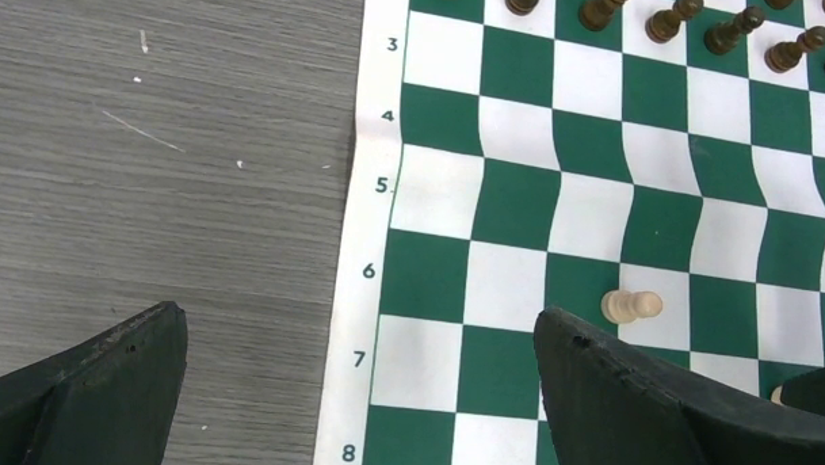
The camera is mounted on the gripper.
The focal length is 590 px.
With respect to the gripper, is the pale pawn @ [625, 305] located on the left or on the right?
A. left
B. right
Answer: B
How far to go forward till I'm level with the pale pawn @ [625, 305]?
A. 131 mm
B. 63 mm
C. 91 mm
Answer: B
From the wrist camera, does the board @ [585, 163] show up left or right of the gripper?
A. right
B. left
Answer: A
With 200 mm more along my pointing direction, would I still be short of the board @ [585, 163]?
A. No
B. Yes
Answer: A
